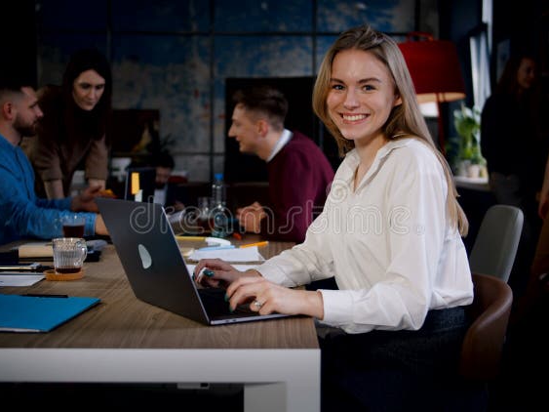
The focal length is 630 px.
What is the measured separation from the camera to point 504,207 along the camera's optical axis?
2.09 meters

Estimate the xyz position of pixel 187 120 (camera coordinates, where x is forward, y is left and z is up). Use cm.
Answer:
(778, 106, 105)

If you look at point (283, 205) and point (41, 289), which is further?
point (283, 205)

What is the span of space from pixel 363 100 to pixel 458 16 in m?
6.13

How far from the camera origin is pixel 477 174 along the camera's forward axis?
19.1 feet

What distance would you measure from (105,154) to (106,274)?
2739 millimetres

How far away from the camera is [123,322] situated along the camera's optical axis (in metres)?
1.29

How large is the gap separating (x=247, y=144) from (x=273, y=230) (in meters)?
0.89

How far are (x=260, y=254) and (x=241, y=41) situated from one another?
234 inches

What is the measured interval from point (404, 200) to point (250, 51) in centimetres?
667

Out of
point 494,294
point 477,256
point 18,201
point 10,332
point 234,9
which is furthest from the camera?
point 234,9

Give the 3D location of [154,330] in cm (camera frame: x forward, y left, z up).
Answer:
(123, 23, -24)

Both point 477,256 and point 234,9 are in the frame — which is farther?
point 234,9

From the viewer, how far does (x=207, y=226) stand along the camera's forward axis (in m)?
2.87

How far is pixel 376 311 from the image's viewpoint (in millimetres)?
1292

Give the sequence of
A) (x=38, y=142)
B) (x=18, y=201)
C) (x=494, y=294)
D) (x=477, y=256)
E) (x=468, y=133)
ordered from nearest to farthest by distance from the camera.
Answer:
(x=494, y=294), (x=477, y=256), (x=18, y=201), (x=38, y=142), (x=468, y=133)

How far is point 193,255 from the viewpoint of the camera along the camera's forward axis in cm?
220

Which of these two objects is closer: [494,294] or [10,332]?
[10,332]

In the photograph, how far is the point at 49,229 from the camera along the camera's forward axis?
261cm

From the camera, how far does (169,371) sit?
1106 millimetres

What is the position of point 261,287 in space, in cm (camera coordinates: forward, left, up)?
(132, 3, -17)

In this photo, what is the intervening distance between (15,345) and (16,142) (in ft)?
7.15

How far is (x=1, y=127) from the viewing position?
299 cm
